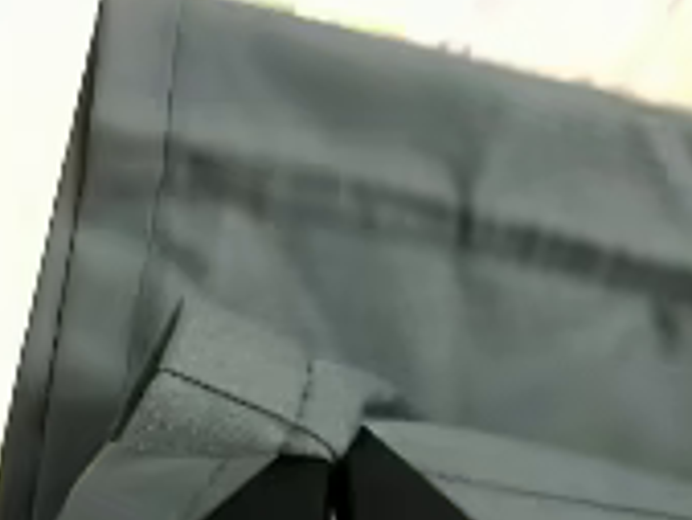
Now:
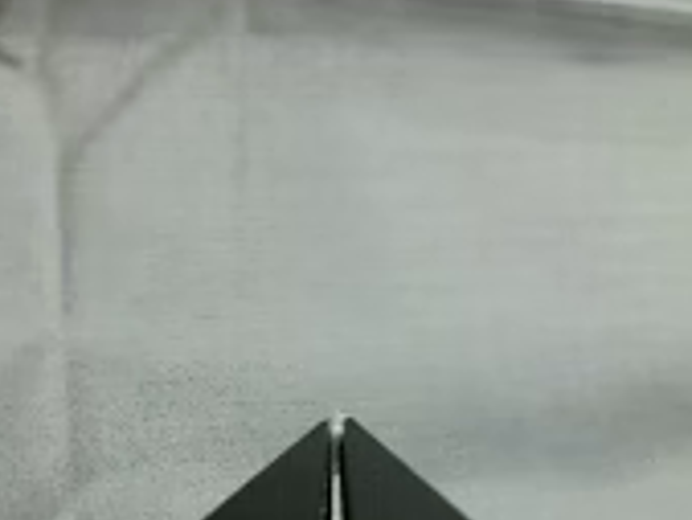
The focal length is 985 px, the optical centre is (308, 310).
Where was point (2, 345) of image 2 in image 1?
out of view
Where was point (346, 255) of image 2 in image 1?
out of view
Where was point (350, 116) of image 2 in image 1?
out of view
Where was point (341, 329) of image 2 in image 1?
out of view
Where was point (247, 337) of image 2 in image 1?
out of view
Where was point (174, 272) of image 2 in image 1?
out of view
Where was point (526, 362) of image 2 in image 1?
out of view
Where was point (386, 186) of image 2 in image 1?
out of view
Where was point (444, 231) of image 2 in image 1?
out of view
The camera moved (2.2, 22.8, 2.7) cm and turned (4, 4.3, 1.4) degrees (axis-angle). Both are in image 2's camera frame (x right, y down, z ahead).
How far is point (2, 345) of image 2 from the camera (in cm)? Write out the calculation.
In image 1: out of view, so can't triangulate
Depth: about 27.6 cm
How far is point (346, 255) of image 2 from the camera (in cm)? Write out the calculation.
In image 1: out of view, so can't triangulate
Depth: about 29.4 cm
